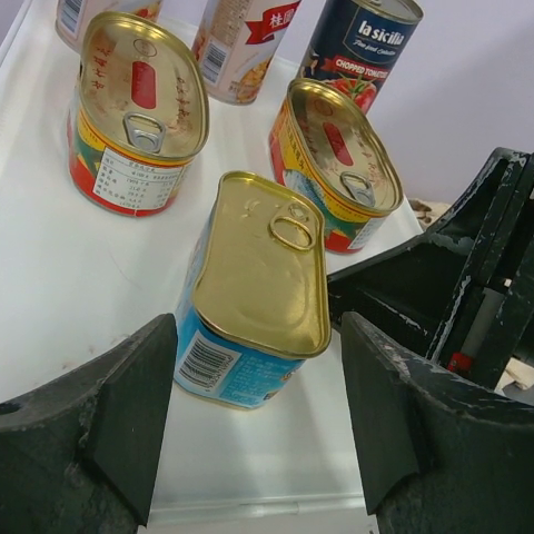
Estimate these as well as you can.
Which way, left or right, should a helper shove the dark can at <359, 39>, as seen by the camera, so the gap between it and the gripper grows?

right

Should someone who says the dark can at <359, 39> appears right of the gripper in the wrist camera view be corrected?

no

